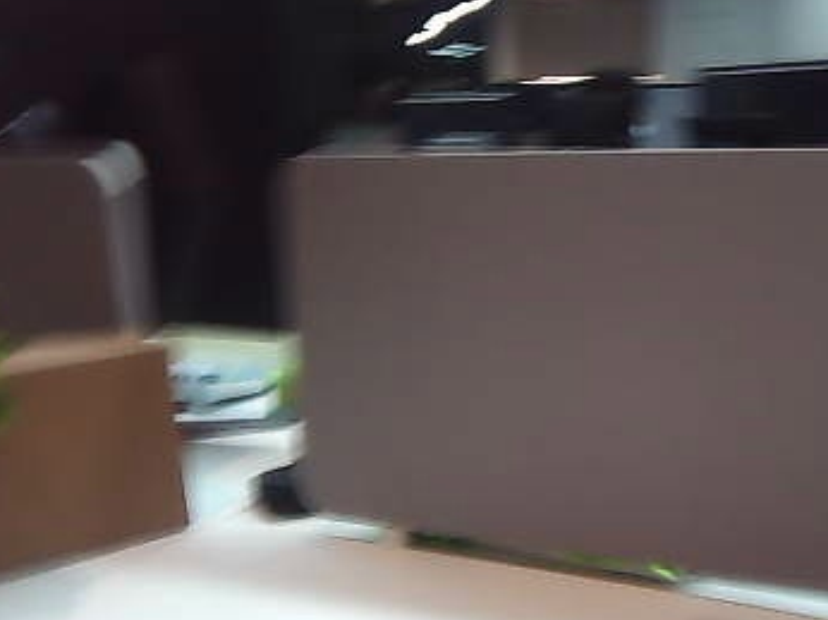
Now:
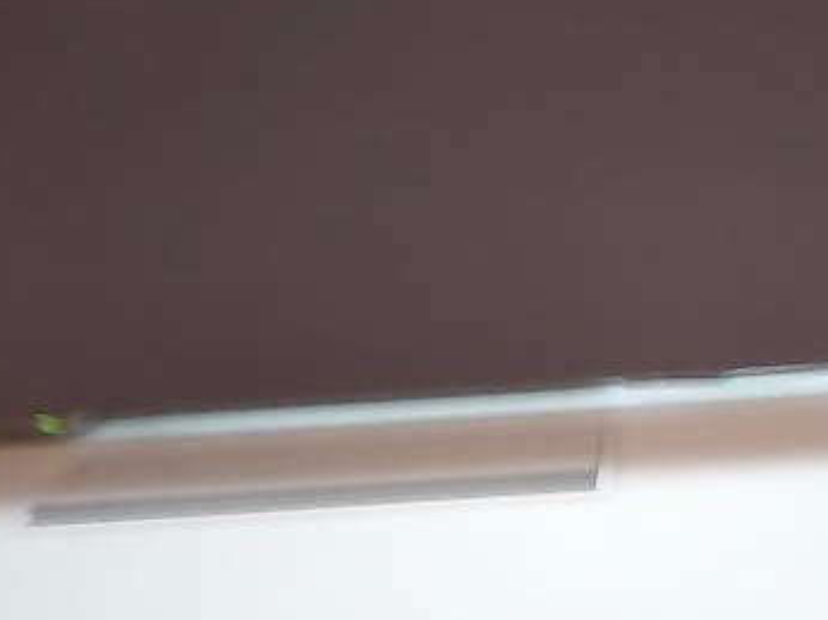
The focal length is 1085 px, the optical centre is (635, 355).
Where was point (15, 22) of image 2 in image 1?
[720, 196]
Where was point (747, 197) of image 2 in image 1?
out of view
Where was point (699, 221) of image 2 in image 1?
out of view
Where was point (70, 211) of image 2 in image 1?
[729, 375]
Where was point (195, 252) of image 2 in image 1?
out of view
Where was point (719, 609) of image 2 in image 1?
out of view
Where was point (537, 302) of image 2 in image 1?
out of view
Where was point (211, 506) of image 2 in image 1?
out of view
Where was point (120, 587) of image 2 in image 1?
out of view
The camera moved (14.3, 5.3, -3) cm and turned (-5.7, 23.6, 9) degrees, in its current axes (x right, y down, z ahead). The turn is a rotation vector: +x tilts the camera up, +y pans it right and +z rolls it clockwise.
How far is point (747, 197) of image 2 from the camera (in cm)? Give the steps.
Same point in image 1: out of view, so can't triangulate
Depth by eye ≈ 75.3 cm
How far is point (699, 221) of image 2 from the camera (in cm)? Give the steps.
Same point in image 1: out of view, so can't triangulate
Depth by eye ≈ 76.1 cm
